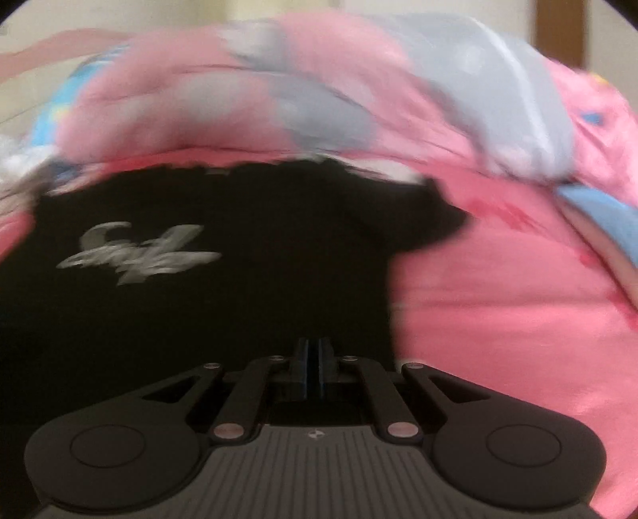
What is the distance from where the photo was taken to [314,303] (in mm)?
186

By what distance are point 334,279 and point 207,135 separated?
375 millimetres

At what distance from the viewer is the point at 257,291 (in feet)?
0.636

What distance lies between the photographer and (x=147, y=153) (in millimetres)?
466

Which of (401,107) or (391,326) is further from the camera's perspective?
(401,107)

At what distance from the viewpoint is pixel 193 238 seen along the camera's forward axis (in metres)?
0.246

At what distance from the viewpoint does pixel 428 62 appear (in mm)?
317

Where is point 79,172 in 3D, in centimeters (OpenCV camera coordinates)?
(-49.9, -21.4, 46.2)

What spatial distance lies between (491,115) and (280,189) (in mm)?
318

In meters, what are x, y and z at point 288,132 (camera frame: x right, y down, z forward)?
(-0.043, -0.215, 0.421)

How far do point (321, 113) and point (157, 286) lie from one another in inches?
13.66

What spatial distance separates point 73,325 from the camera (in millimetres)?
158

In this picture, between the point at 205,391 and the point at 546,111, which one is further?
the point at 546,111

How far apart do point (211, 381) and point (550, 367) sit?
0.623ft

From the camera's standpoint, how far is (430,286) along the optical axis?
20.5 centimetres

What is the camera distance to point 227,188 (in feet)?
1.077

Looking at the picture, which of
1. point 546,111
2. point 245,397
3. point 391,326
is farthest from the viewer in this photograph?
point 546,111

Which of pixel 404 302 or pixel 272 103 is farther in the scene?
pixel 272 103

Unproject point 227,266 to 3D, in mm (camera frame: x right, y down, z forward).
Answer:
(-65, -6, 215)

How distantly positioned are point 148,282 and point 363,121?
14.92 inches

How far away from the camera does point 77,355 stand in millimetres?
141

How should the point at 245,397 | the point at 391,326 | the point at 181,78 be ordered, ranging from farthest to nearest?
the point at 181,78 → the point at 391,326 → the point at 245,397

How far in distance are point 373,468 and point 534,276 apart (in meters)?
0.258
